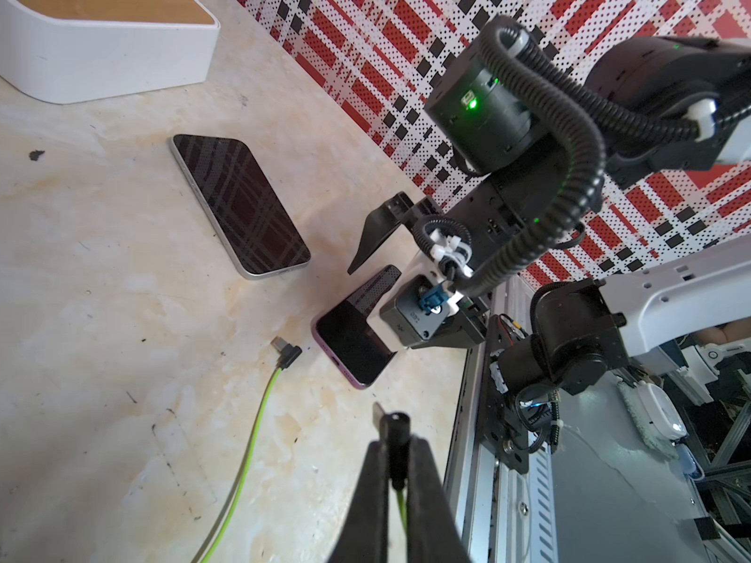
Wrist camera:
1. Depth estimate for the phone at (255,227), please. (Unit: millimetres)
286 millimetres
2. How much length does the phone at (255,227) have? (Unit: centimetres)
15.0 centimetres
